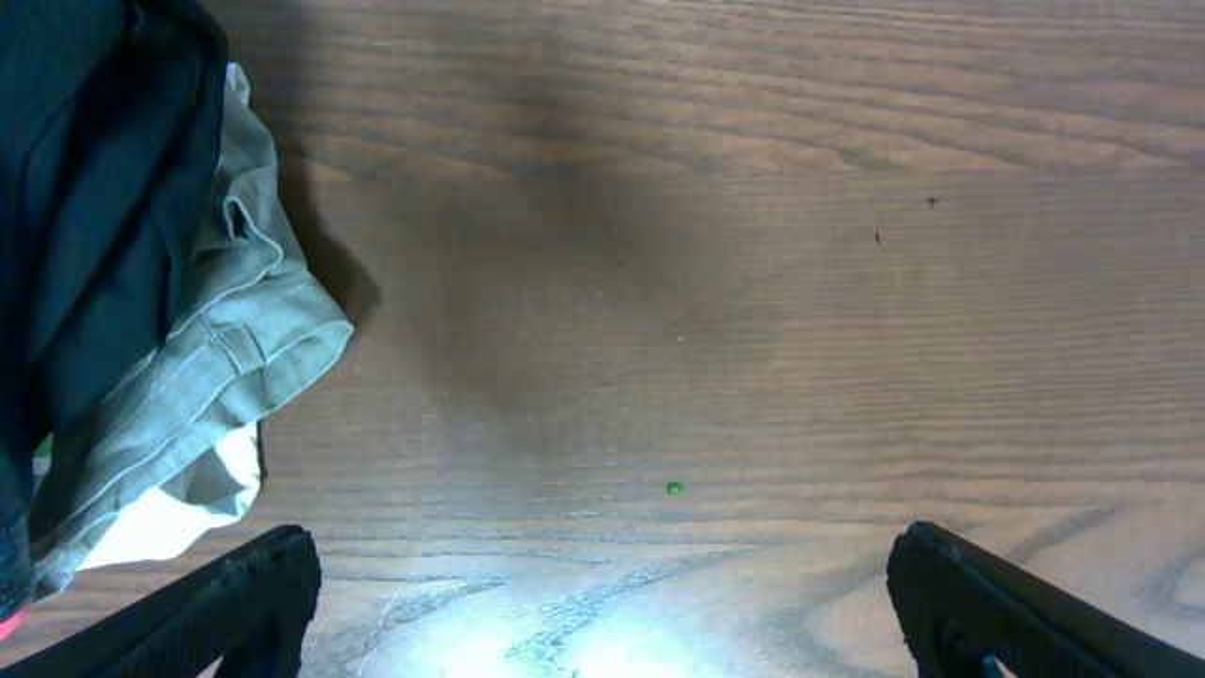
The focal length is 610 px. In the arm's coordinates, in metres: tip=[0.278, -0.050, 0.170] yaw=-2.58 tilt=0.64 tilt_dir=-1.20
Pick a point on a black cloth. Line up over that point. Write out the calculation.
Black cloth: pixel (110, 63)
Going straight down, the gripper lands at: (547, 484)
Offset right in the image ≈ -0.120 m
Offset up in the image ≈ 0.112 m
Image right, in the arm's axes = (cos(yaw), sin(yaw)) = (cos(-2.58), sin(-2.58)) = (-0.846, -0.533)
Image up, in the arm's axes = (-sin(yaw), cos(yaw)) = (0.533, -0.846)
Move = offset right * image right + offset up * image up = -0.120 * (-0.846, -0.533) + 0.112 * (0.533, -0.846) = (0.161, -0.031) m
Goal = tip + move = (0.278, -0.050) + (0.161, -0.031) = (0.439, -0.081) m
Length of the move = sqrt(0.161^2 + (-0.031)^2) = 0.164 m
Already lined up (within 0.02 m)? 0.164 >= 0.02, so no
